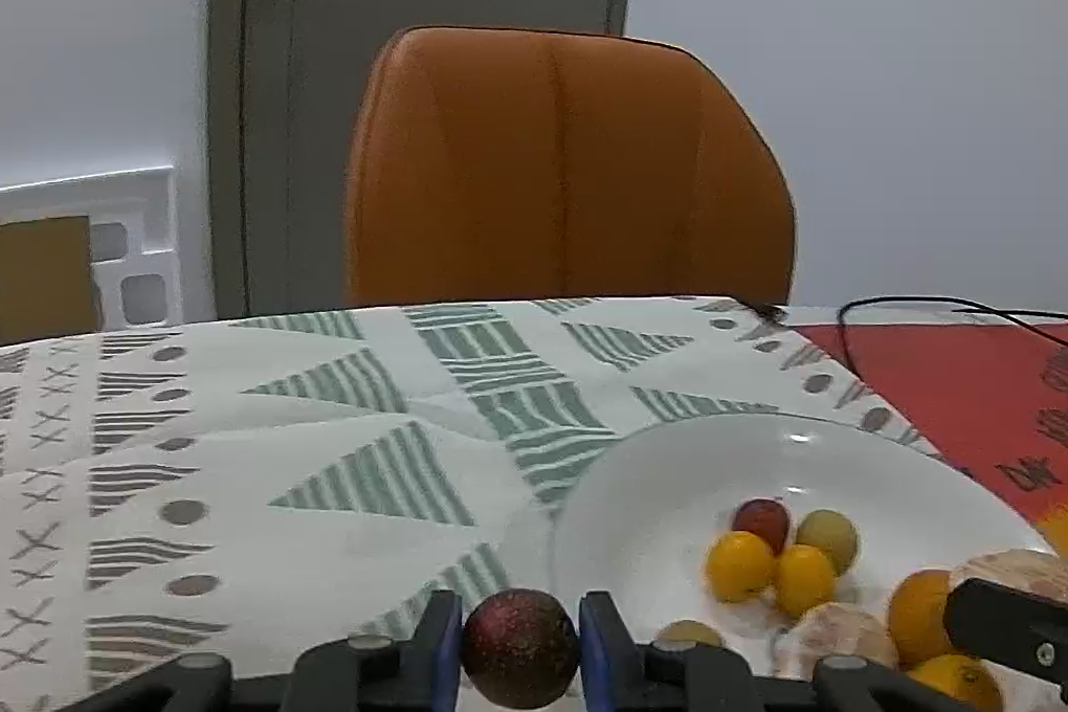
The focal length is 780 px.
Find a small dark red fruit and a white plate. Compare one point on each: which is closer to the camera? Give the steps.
Small dark red fruit: pixel (517, 635), depth: about 12.8 cm
White plate: pixel (639, 527), depth: about 27.7 cm
Compare the depths: 12.8 < 27.7
Closer: small dark red fruit
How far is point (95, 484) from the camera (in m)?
0.291
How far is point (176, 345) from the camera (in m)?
0.401
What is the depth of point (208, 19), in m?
1.282
